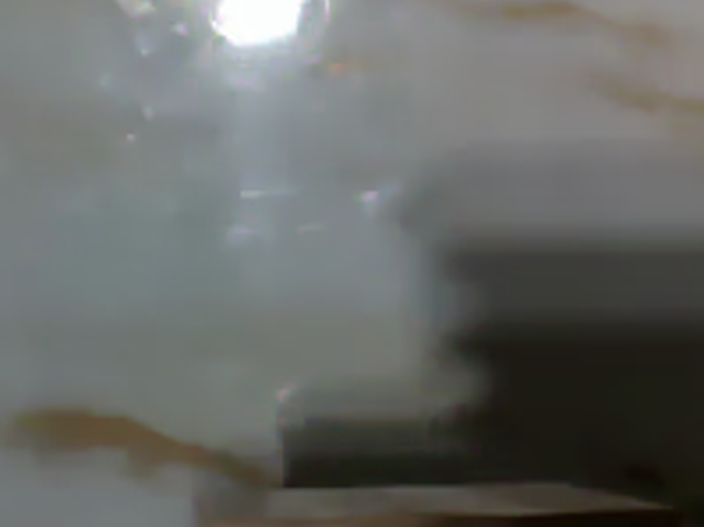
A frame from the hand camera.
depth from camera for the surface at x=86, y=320 I'd say 39.7 cm.
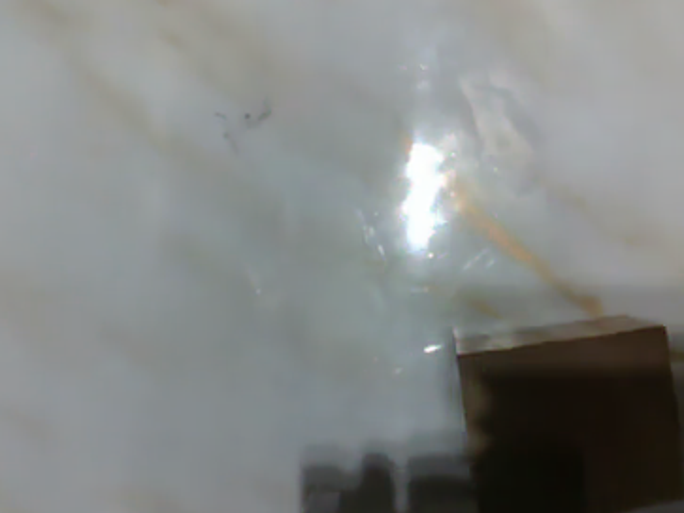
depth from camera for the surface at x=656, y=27 I'd say 29.6 cm.
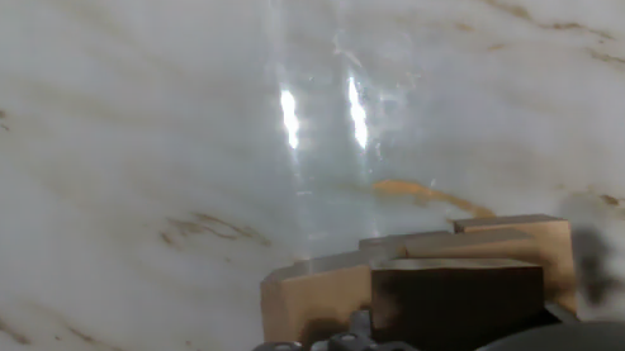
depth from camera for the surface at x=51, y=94 I'd say 40.5 cm.
